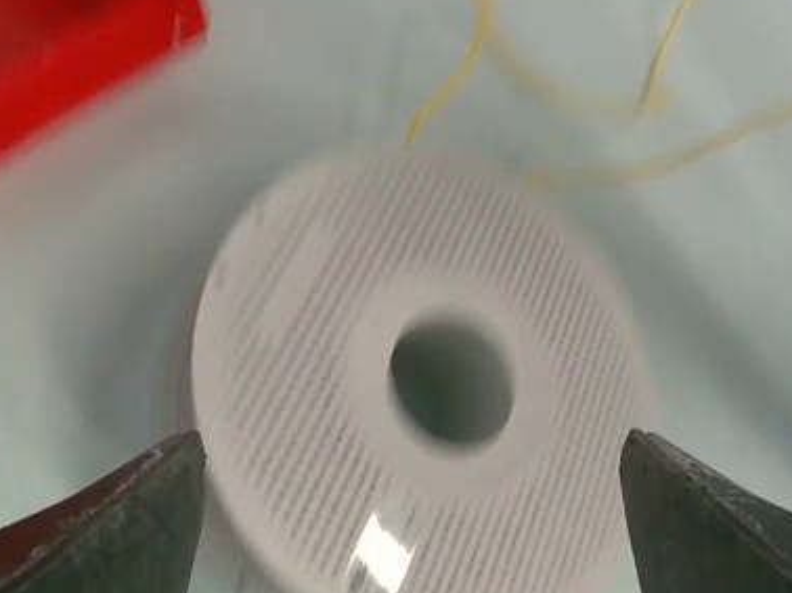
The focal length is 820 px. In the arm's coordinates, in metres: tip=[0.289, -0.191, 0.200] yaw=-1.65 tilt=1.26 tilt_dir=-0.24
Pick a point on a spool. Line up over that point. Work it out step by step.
Spool: at (420, 390)
Going straight down, the gripper lands at: (236, 530)
Offset right in the image: about 0.084 m
Offset up in the image: about 0.067 m
Image right, in the arm's axes = (cos(yaw), sin(yaw)) = (cos(-1.65), sin(-1.65)) = (-0.079, -0.997)
Image up, in the arm's axes = (-sin(yaw), cos(yaw)) = (0.997, -0.079)
Move = offset right * image right + offset up * image up = 0.084 * (-0.079, -0.997) + 0.067 * (0.997, -0.079) = (0.060, -0.089) m
Goal = tip + move = (0.289, -0.191) + (0.060, -0.089) = (0.349, -0.280) m
Distance to move = sqrt(0.060^2 + (-0.089)^2) = 0.107 m
Lined up to begin with (within 0.02 m)? 0.107 >= 0.02, so no
